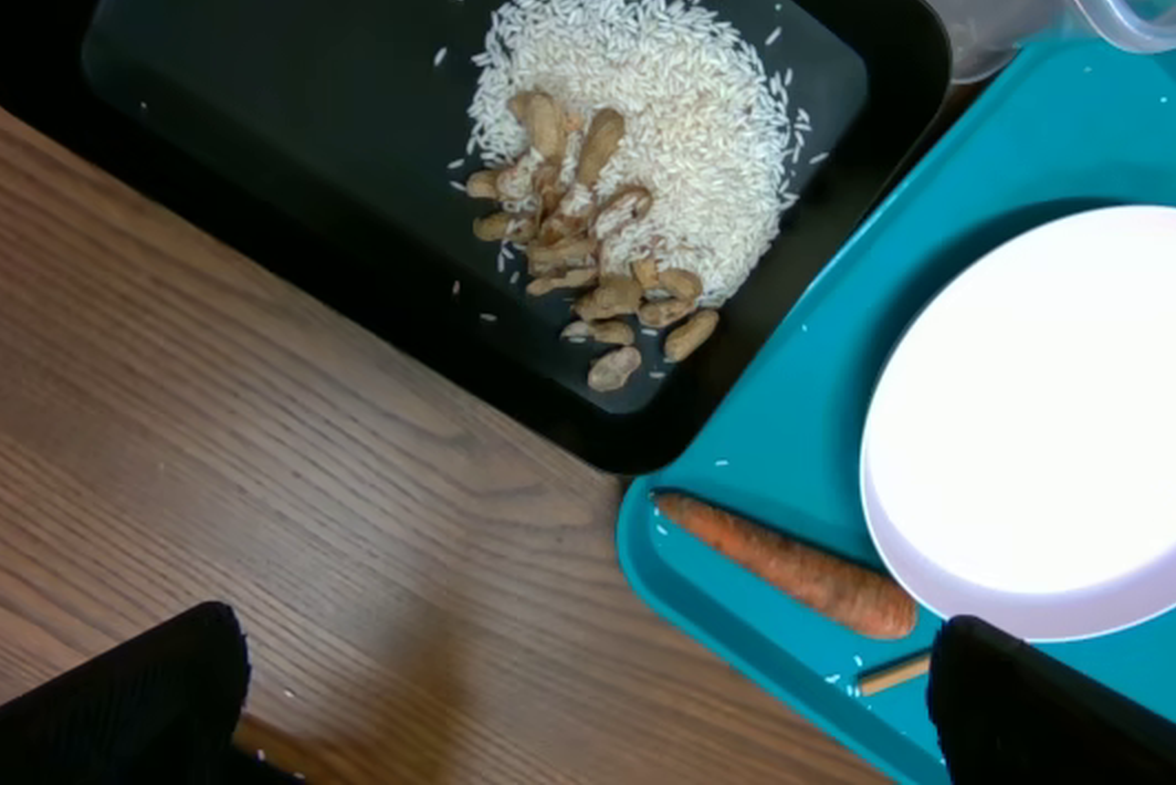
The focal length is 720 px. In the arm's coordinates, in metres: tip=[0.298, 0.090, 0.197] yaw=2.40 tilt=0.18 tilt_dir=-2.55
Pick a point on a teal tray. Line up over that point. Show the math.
Teal tray: pixel (1101, 129)
Where the gripper would land: (569, 334)
Gap right in the image ≈ 0.204 m
Gap up in the image ≈ 0.080 m
Image right, in the arm's axes = (cos(yaw), sin(yaw)) = (cos(2.40), sin(2.40)) = (-0.737, 0.675)
Image up, in the arm's axes = (-sin(yaw), cos(yaw)) = (-0.675, -0.737)
Move = gap right × image right + gap up × image up = 0.204 × (-0.737, 0.675) + 0.080 × (-0.675, -0.737) = (-0.204, 0.079) m
Target = tip + move = (0.298, 0.090) + (-0.204, 0.079) = (0.094, 0.169) m
Distance to move = √((-0.204)² + 0.079²) = 0.219 m
Lined up already (within 0.02 m)? 0.219 ≥ 0.02, so no
